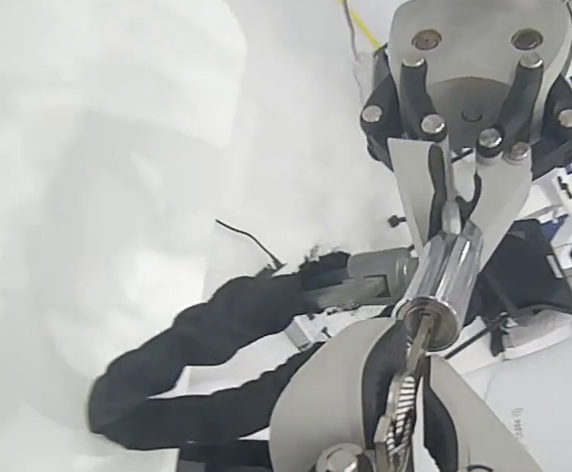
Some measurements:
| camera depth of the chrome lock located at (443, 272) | 0.14 metres. |
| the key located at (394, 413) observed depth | 0.10 metres. |
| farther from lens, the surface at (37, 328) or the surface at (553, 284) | The surface at (553, 284). |
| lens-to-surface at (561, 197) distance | 2.84 metres. |
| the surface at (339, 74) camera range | 2.57 metres. |
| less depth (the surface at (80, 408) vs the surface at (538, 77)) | The surface at (538, 77). |
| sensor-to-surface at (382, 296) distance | 0.15 metres. |
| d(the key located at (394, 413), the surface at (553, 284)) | 1.84 metres. |
